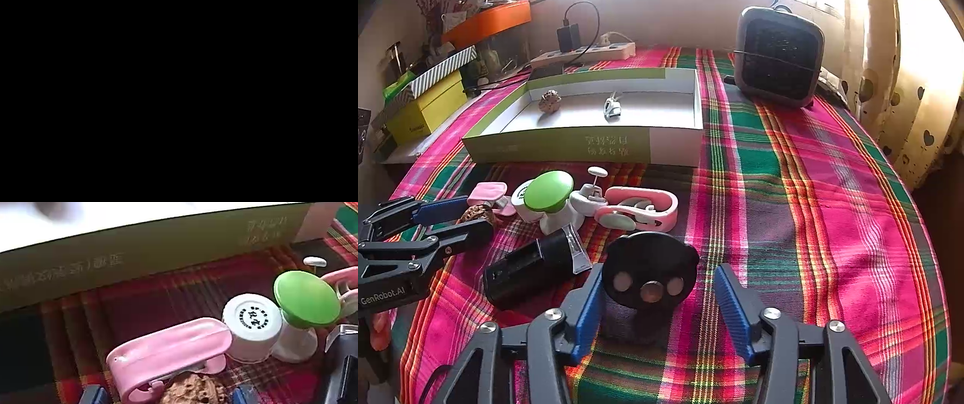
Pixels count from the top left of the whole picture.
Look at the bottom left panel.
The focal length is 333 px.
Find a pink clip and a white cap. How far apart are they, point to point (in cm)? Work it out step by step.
Pink clip: at (169, 351), depth ≈ 12.3 cm
White cap: at (252, 323), depth ≈ 14.0 cm
Difference across the image ≈ 3.6 cm
Depth difference = 14.0 - 12.3 = 1.7 cm
Straight-line distance = √(difference across the image² + depth difference²) = √(3.6² + 1.7²) = 4.0 cm
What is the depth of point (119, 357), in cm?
12.1
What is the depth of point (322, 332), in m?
0.167
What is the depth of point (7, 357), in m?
0.133
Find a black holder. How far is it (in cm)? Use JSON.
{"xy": [345, 397], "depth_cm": 11.9}
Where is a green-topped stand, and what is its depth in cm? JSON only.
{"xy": [305, 302], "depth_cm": 13.7}
